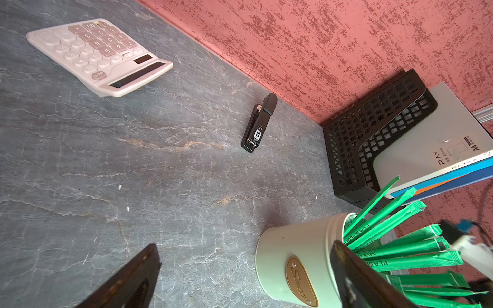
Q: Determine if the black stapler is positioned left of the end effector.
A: no
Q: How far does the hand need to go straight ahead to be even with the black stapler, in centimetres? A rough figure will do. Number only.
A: 33
